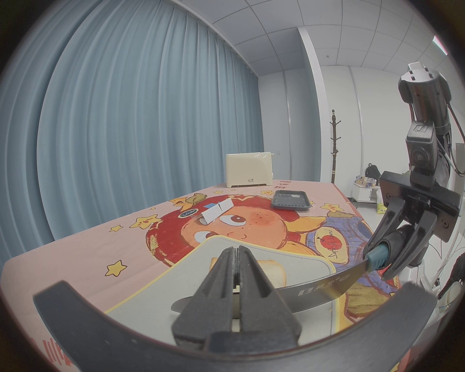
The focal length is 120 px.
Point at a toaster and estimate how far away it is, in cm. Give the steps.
Position in the image: (249, 168)
Edges: (226, 170), (271, 168)
Apparent size = sqrt((271 - 226)^2 + (170 - 168)^2) = 45 px
Real size: about 21.2 cm
Distance = focal length * real size / apparent size = 120 * 21.2 / 45 = 56.5 cm
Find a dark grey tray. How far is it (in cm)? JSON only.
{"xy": [284, 199], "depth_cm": 36.0}
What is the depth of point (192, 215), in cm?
30.1
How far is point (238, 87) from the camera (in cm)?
174.9
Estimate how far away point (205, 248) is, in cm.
17.8
